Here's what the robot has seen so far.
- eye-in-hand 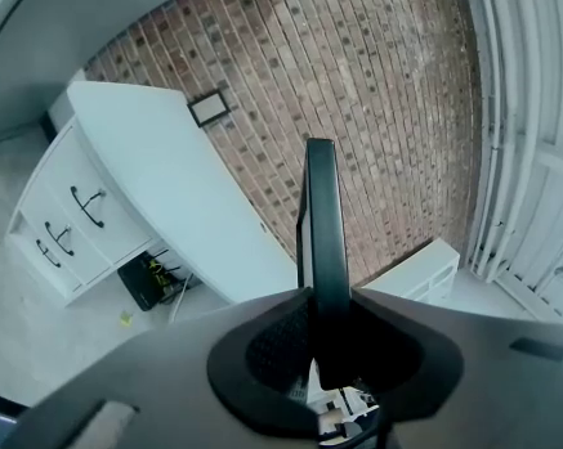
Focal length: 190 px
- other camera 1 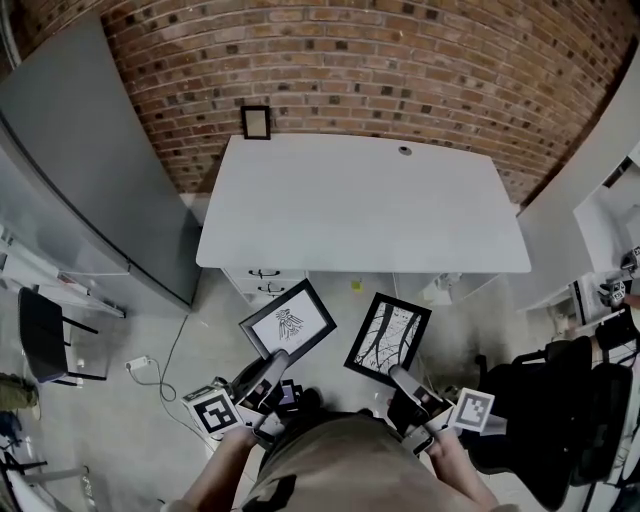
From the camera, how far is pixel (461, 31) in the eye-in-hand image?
505 mm
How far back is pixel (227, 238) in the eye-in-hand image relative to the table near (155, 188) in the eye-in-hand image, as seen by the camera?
219 mm
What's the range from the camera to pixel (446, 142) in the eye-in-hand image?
959 mm
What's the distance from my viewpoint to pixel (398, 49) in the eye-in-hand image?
626 mm
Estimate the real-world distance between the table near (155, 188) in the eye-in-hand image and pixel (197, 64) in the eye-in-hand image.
628 mm
